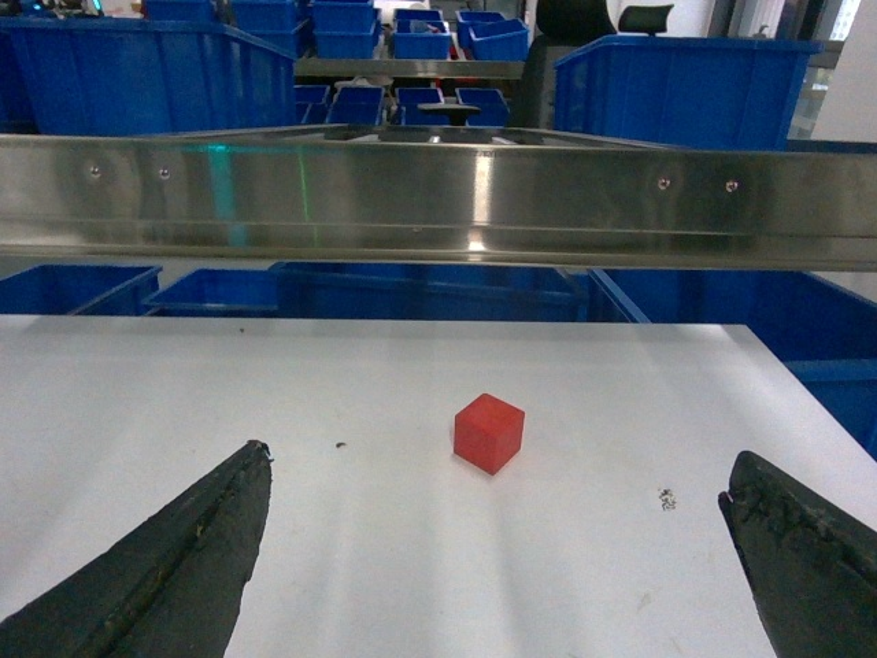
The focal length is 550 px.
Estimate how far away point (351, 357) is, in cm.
49.1
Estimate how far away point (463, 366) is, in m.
0.481
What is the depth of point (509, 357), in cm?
49.6
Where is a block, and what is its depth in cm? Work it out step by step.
Pixel: (488, 432)
Edge pixels: (455, 416), (520, 449)
Size in pixels = √((520 − 455)² + (449 − 416)²) = 73 px
Real size ≈ 5.2 cm
Distance from the camera = focal length × real size ÷ size in pixels = 550 × 5.2 ÷ 73 = 39.2 cm
